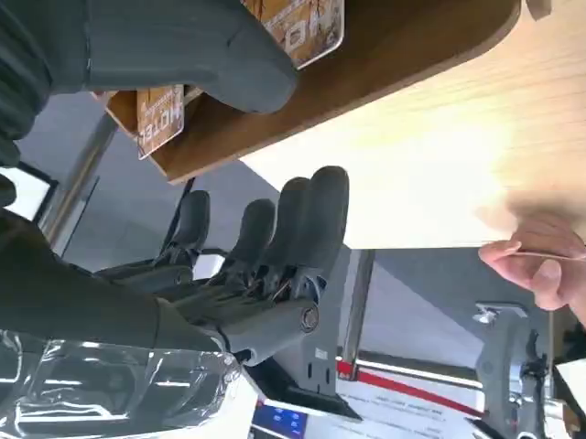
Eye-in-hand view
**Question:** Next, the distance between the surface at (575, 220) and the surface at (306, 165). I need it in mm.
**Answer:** 293 mm

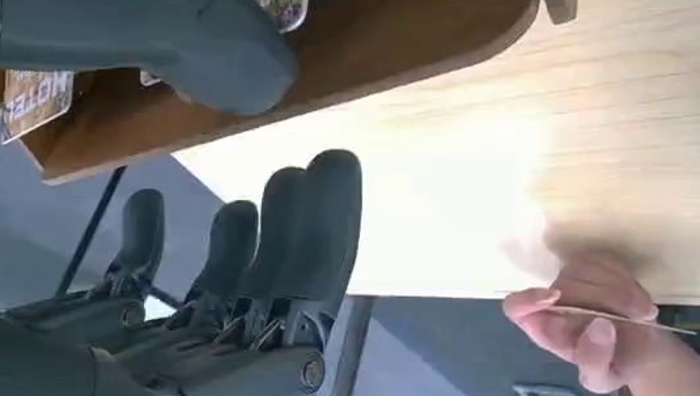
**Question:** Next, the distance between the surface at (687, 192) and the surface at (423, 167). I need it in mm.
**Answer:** 154 mm

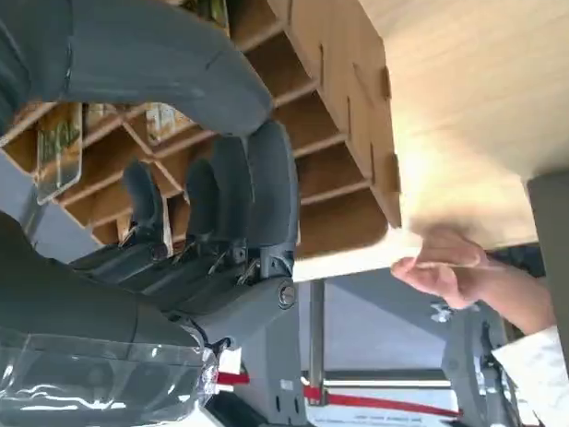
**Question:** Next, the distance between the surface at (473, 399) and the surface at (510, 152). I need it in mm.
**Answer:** 3248 mm

